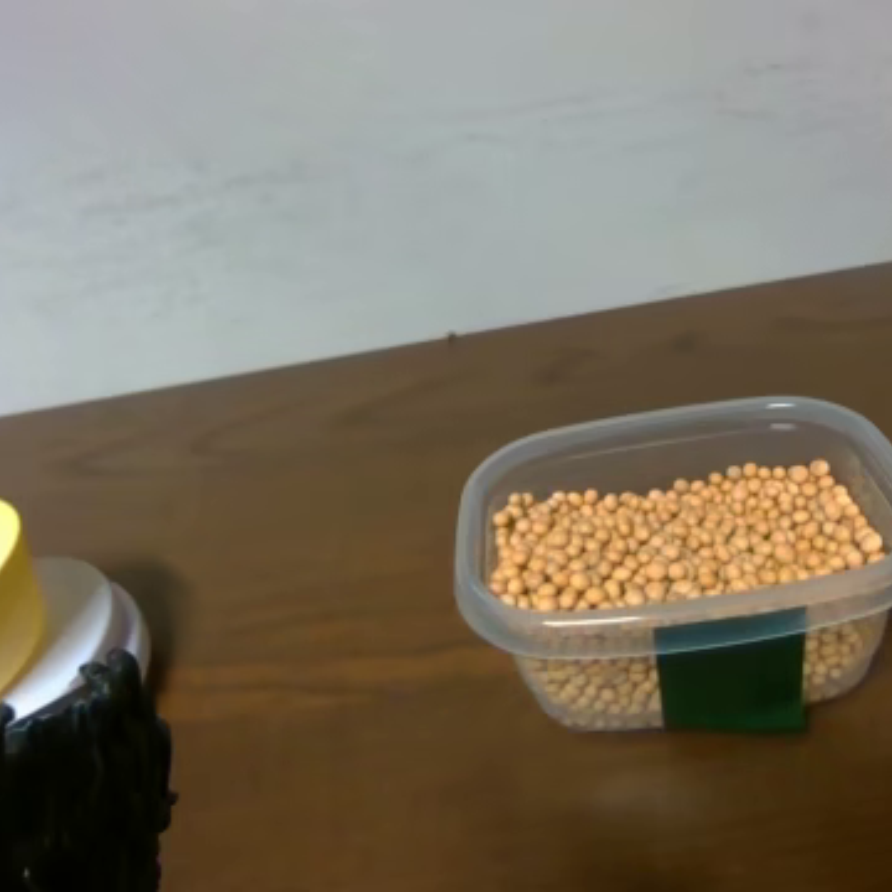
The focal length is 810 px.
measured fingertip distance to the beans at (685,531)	21.1 centimetres
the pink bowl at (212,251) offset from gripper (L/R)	not in view
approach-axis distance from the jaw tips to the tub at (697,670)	13.2 centimetres
